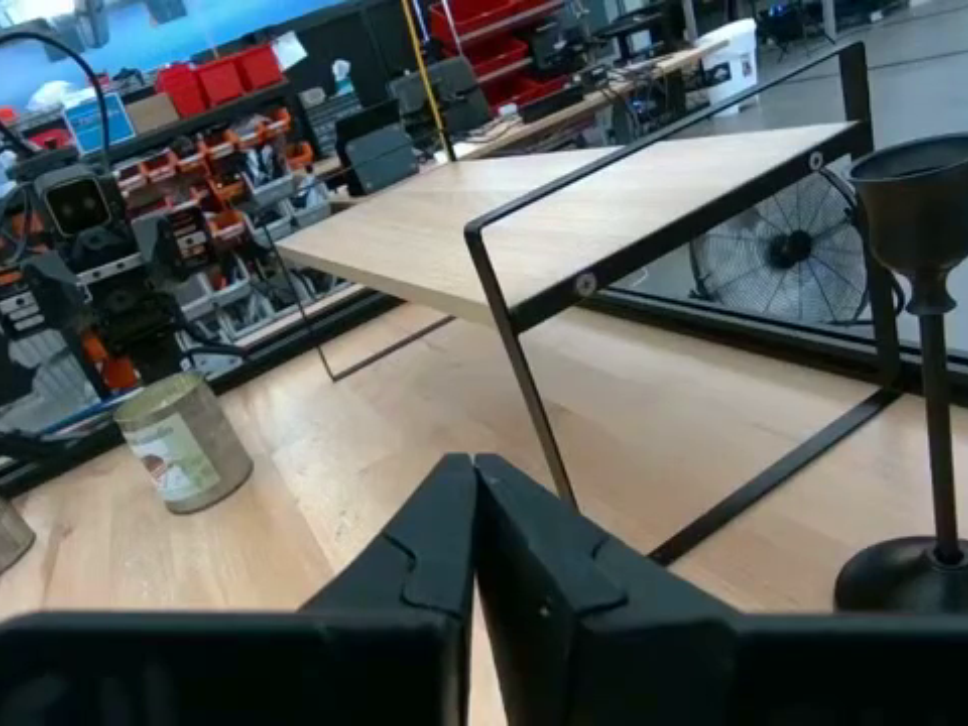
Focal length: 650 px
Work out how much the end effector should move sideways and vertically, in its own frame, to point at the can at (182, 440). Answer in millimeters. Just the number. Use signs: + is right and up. (-181, -171)
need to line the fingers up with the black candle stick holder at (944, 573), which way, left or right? right
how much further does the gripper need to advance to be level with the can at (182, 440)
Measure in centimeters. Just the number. 34.6
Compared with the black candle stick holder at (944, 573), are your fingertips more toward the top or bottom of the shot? top
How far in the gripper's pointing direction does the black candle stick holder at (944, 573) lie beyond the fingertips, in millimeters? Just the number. 91
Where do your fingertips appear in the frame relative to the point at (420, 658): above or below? above
